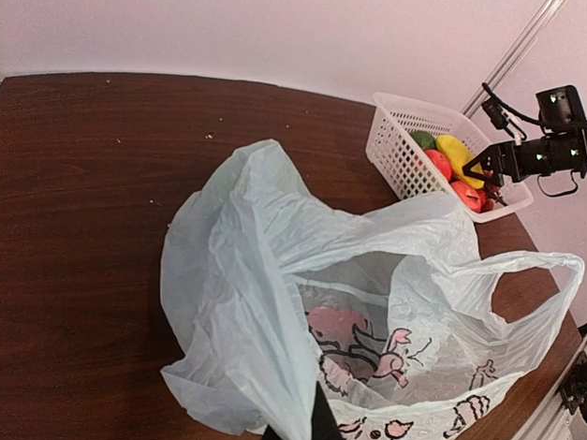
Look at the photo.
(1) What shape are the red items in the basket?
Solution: The red items in the basket are rounded.
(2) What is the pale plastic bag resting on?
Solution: The plastic bag is resting on a dark brown wooden surface.
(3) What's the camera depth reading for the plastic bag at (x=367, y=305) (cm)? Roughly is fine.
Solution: 30
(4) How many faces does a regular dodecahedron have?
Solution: Twelve faces
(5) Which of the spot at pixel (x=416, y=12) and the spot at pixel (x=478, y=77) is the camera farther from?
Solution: spot at pixel (x=478, y=77)
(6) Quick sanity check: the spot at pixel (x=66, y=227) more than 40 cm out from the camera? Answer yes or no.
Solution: no
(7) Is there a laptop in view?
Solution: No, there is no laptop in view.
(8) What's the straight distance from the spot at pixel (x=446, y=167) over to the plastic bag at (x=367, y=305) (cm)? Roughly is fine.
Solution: 31
